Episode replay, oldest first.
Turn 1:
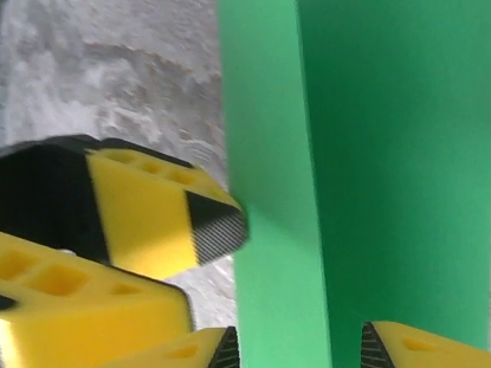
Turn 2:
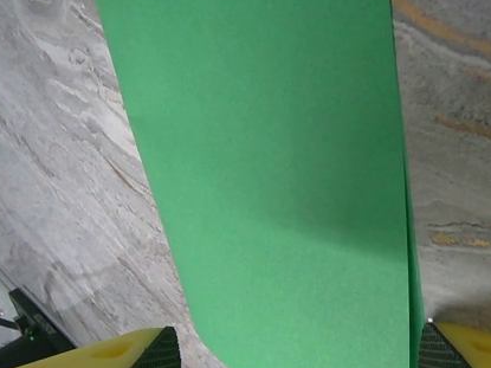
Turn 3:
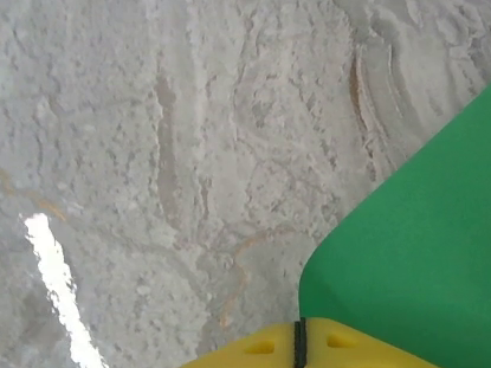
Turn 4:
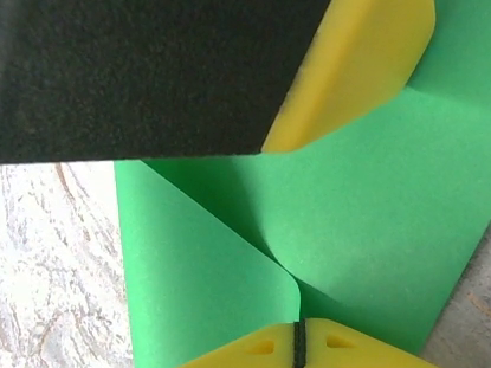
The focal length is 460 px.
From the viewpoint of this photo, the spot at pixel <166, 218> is 12.3 cm away.
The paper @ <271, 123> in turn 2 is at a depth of 10.1 cm.
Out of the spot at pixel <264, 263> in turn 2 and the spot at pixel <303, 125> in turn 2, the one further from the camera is the spot at pixel <264, 263> in turn 2.
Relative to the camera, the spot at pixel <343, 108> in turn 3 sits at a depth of 13.2 cm.
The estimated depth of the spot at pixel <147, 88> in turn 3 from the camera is 14.2 cm.
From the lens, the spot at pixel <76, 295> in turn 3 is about 12.7 cm away.
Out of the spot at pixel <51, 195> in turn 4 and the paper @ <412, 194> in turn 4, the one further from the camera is the spot at pixel <51, 195> in turn 4.
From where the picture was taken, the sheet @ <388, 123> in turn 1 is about 15.5 cm away.
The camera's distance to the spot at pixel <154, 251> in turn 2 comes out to 18.4 cm.
